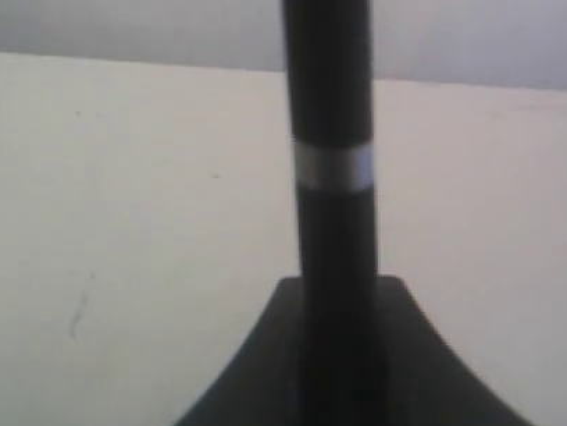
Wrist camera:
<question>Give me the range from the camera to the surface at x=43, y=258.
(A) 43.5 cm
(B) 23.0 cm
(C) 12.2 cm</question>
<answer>A</answer>
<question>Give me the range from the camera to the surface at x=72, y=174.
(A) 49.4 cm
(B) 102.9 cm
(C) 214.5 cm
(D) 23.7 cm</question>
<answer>A</answer>
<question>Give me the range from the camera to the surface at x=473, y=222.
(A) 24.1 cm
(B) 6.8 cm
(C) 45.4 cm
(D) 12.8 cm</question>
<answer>C</answer>
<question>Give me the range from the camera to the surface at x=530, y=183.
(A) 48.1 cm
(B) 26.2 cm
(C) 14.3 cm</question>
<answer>A</answer>
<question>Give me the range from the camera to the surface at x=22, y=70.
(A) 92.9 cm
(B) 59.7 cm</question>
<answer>B</answer>
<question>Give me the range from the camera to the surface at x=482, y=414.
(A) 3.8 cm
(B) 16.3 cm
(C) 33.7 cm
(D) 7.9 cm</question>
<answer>D</answer>
